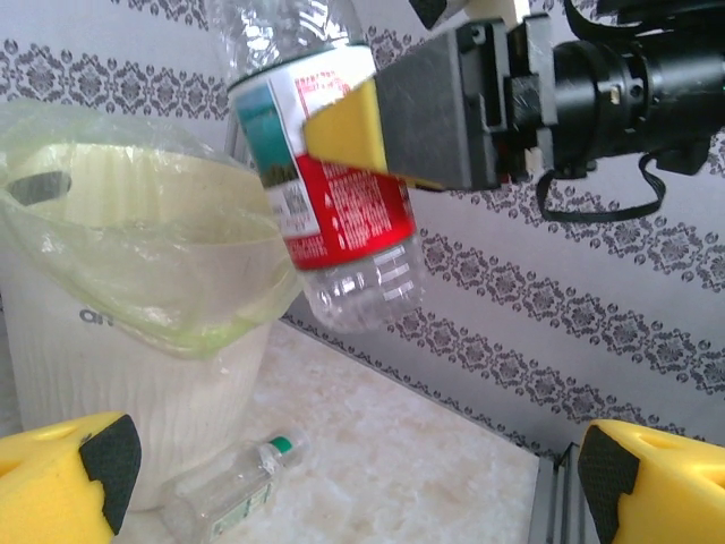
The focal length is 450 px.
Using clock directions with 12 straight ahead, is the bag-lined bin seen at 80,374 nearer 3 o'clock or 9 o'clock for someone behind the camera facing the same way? 9 o'clock
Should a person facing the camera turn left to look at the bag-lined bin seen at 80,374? no
